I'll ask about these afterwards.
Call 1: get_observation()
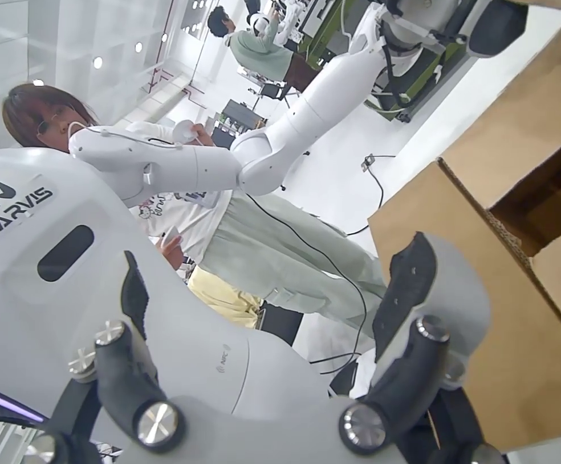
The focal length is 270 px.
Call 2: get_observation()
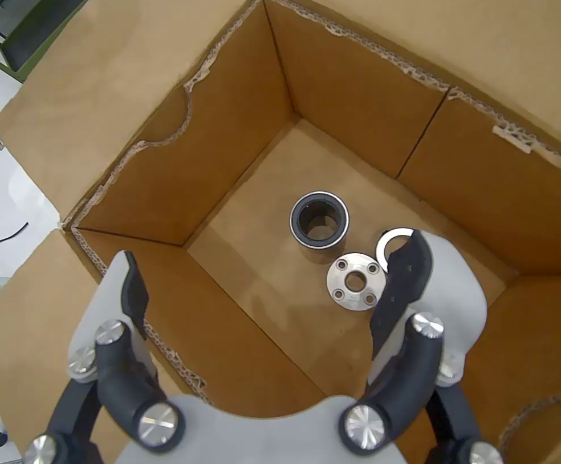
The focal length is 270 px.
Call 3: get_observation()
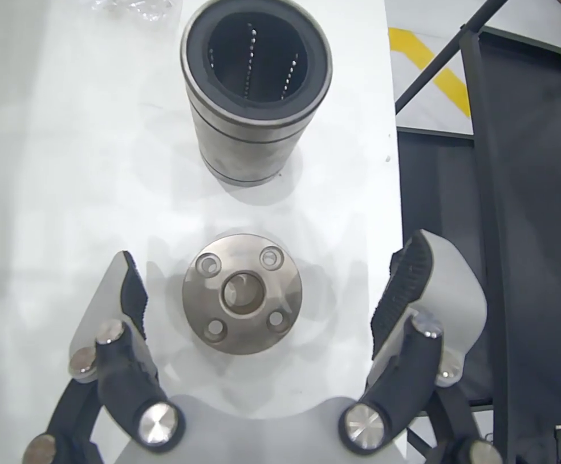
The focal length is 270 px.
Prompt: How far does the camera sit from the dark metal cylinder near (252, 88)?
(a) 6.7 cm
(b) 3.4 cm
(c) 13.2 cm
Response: (c) 13.2 cm

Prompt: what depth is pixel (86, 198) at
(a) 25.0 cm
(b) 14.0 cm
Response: (b) 14.0 cm

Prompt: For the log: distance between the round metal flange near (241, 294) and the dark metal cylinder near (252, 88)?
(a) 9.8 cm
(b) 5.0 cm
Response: (a) 9.8 cm

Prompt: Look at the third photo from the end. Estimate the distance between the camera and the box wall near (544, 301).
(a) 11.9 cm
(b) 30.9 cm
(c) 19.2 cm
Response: (c) 19.2 cm

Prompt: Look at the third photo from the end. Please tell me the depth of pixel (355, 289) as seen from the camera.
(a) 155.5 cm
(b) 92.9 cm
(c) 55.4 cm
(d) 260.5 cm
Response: (b) 92.9 cm

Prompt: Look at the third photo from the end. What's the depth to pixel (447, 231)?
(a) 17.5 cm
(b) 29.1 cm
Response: (b) 29.1 cm

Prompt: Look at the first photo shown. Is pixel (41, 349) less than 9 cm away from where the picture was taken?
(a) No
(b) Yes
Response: (a) No

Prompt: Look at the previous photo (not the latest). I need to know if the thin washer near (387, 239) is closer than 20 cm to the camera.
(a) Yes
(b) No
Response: (b) No

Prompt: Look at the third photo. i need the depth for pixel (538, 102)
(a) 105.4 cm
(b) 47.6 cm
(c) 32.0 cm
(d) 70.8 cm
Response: (b) 47.6 cm

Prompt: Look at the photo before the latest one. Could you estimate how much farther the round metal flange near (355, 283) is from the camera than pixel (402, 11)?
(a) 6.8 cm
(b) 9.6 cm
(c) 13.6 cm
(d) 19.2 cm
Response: (c) 13.6 cm

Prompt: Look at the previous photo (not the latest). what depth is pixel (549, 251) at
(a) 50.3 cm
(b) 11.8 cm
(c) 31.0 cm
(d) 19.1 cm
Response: (d) 19.1 cm

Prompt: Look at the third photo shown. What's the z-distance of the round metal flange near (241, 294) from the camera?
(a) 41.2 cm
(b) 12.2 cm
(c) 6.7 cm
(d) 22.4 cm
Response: (b) 12.2 cm

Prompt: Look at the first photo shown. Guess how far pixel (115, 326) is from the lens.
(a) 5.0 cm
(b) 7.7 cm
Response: (b) 7.7 cm

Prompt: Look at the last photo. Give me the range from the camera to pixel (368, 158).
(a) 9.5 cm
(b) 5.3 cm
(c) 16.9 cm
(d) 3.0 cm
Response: (c) 16.9 cm

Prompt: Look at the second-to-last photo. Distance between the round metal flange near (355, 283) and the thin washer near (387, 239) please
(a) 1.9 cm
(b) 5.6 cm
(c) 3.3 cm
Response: (b) 5.6 cm

